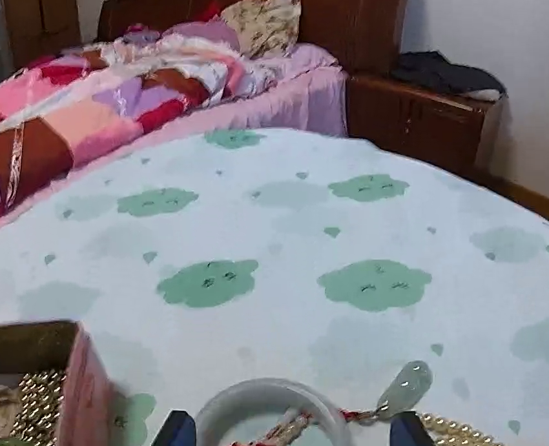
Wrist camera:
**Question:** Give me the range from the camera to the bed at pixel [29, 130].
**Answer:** 778 millimeters

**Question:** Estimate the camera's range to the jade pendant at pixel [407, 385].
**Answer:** 183 millimeters

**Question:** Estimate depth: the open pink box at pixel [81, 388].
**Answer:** 146 millimeters

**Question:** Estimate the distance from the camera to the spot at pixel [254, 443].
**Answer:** 159 millimeters

